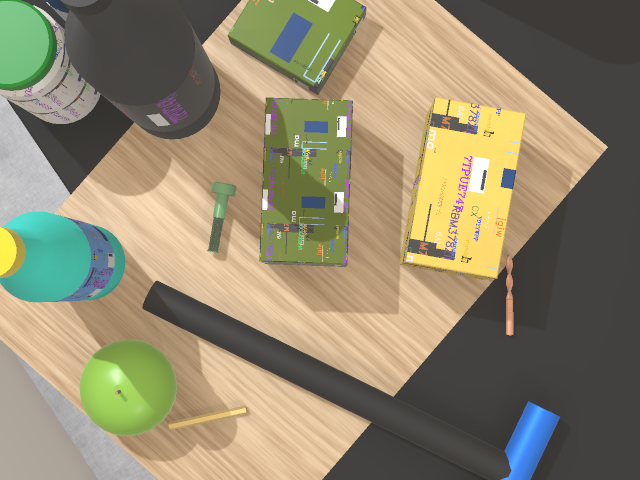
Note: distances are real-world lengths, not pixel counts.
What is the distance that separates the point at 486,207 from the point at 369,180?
11.6 centimetres

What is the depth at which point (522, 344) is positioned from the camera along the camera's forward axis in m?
0.81

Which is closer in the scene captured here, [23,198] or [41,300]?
[41,300]

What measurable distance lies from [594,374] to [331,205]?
25.3 cm

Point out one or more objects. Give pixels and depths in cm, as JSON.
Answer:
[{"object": "box", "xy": [298, 36], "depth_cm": 79.5}]

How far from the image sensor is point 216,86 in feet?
2.61

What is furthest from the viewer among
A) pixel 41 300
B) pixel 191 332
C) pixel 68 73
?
pixel 191 332

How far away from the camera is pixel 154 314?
0.80 meters

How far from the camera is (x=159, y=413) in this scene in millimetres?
761

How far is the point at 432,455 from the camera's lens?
0.81 metres

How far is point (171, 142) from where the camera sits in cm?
82.1

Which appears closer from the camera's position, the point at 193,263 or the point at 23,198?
the point at 193,263

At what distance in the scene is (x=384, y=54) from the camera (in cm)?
82.2

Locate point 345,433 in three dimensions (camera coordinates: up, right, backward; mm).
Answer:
(-151, 20, -808)

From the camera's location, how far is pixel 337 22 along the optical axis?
0.80 m

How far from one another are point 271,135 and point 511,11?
0.753ft

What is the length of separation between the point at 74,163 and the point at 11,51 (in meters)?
0.15

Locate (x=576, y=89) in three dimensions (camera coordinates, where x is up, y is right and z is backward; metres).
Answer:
(0.119, 0.203, -0.819)
